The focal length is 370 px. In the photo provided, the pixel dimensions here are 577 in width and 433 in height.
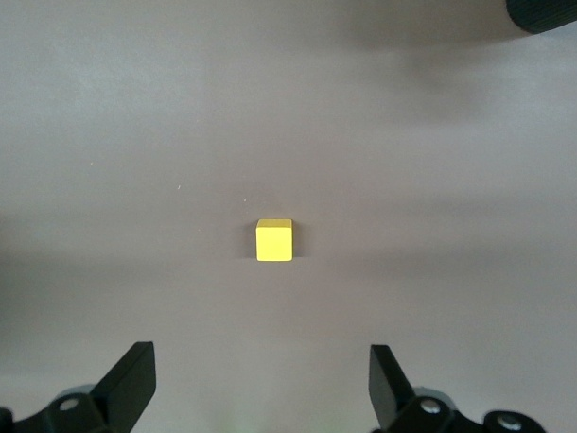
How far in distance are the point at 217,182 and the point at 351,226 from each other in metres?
0.211

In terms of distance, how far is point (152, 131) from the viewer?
52.2cm

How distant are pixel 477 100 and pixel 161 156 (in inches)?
17.89

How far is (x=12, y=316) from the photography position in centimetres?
59.5

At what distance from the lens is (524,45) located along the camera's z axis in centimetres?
49.0

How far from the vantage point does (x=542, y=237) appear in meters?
0.554

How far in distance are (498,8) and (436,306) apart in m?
0.434

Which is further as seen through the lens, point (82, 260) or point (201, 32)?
point (82, 260)

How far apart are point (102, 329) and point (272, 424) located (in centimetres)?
33.7

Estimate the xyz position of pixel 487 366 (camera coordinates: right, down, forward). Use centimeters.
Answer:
(33.7, 25.4, 61.0)

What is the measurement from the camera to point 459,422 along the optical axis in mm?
102

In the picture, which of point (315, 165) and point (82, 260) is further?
point (82, 260)

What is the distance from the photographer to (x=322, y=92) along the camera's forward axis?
508 mm

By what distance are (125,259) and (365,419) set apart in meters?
0.494

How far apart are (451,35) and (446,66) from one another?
3.9cm

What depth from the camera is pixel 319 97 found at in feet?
1.671

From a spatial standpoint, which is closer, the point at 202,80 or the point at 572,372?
the point at 202,80

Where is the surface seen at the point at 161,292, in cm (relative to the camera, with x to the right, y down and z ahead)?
(-20.3, 12.2, 58.3)

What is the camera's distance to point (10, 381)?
24.64 inches

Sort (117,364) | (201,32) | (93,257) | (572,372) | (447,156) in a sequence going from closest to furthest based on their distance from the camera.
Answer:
(117,364) < (201,32) < (447,156) < (93,257) < (572,372)

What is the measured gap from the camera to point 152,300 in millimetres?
586

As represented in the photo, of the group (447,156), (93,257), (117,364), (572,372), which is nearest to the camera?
(117,364)

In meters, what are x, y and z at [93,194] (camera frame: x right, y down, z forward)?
(-0.292, -0.033, 0.545)
